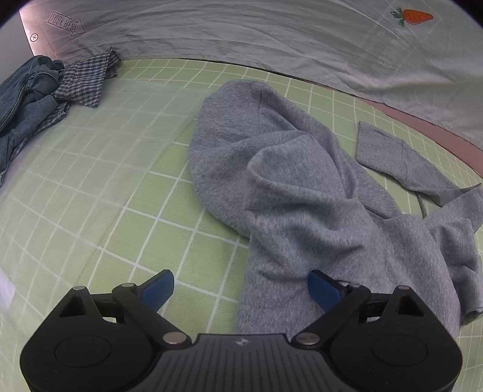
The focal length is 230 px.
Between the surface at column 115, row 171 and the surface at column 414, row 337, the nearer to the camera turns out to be the surface at column 414, row 337.
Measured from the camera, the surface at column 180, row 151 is 23.2 cm away.
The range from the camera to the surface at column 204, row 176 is 18.7 cm.
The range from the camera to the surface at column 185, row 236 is 18.9 cm.
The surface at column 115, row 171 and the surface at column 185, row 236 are 11.5 cm apart.
